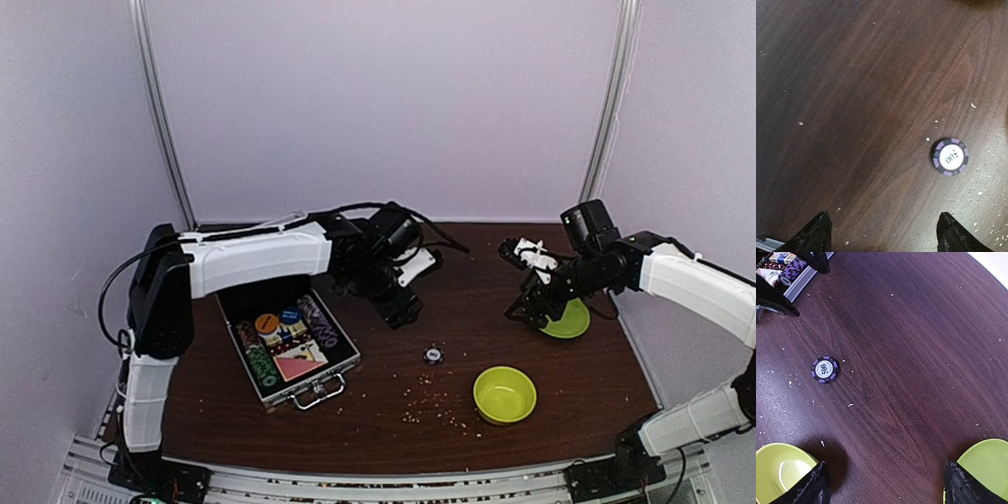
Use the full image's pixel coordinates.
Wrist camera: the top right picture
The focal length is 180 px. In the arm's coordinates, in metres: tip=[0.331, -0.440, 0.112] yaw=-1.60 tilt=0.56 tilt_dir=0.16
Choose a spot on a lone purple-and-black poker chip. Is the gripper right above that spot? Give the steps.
Lone purple-and-black poker chip: pixel (949, 156)
Spot straight below the gripper: (893, 190)
Offset right in the image ≈ 0.061 m
Offset up in the image ≈ 0.037 m
Image right, in the arm's axes = (cos(yaw), sin(yaw)) = (cos(-1.60), sin(-1.60)) = (-0.029, -1.000)
Image up, in the arm's axes = (-sin(yaw), cos(yaw)) = (1.000, -0.029)
Move = offset right · image right + offset up · image up = 0.061 · (-0.029, -1.000) + 0.037 · (1.000, -0.029) = (0.035, -0.062) m
Goal = tip + move = (0.331, -0.440) + (0.035, -0.062) = (0.366, -0.502) m
Distance to move = √(0.035² + (-0.062)²) = 0.071 m
Lined up (within 0.02 m)? 0.071 ≥ 0.02, so no
